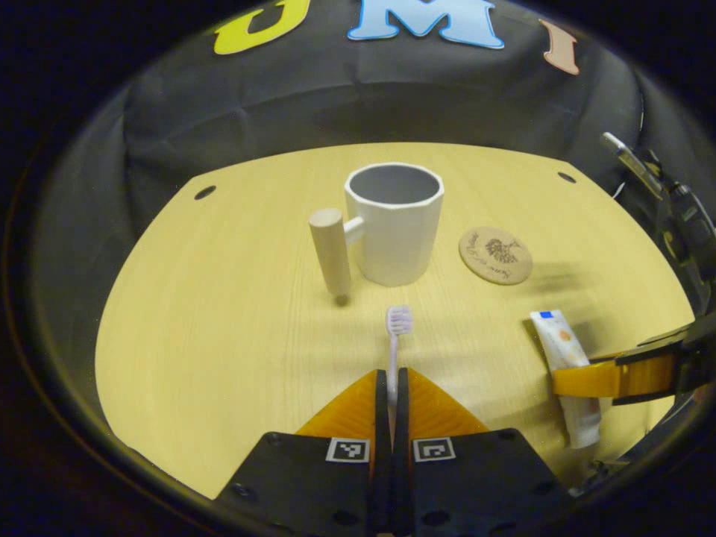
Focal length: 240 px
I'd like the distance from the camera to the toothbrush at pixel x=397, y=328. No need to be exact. 166 mm.
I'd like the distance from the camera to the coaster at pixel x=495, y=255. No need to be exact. 249 mm.
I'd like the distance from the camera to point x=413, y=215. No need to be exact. 166 mm.
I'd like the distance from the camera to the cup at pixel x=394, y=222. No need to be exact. 170 mm.
